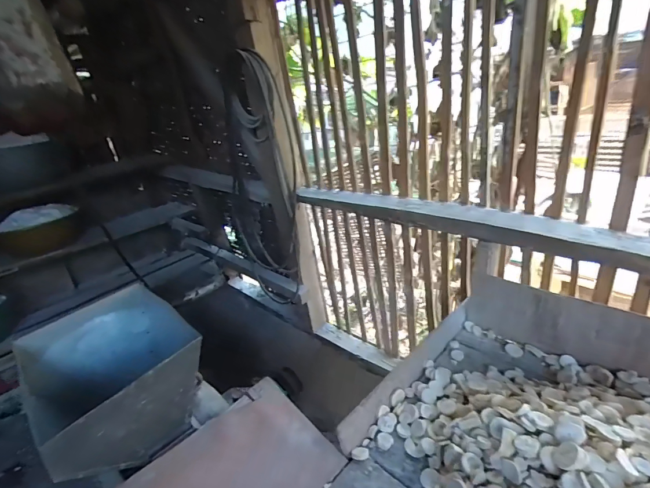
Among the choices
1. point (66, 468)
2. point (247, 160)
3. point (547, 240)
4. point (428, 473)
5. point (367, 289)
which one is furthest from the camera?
point (247, 160)

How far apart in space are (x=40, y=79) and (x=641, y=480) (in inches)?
44.01

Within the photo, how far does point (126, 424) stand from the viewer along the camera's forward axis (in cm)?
50.8

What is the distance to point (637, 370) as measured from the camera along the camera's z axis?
2.220ft

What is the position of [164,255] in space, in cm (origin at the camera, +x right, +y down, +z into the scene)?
(-97.6, 7.2, 215.3)

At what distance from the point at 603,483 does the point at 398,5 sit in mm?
936

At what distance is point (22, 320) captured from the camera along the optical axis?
1.745 metres

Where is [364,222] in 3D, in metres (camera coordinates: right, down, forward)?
(0.126, -0.068, 1.143)

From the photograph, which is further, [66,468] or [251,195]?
[251,195]

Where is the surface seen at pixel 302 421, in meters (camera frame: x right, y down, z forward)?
(-0.043, 0.340, 0.679)

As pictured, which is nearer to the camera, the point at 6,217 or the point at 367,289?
the point at 367,289

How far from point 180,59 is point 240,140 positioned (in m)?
0.403

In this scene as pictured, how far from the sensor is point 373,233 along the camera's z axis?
1156 millimetres

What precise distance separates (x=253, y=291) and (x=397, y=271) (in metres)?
0.918

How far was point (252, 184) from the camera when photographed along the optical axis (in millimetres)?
1362

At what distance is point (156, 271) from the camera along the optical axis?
1.944 meters

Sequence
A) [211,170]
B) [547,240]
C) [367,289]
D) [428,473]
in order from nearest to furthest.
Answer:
1. [428,473]
2. [547,240]
3. [367,289]
4. [211,170]

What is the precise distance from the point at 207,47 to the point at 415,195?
3.171 ft

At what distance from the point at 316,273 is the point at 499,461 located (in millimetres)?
956

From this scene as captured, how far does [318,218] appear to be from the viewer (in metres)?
1.300

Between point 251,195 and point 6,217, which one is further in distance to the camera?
point 6,217

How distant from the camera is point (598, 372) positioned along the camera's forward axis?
70.5cm

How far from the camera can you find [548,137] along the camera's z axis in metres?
1.031
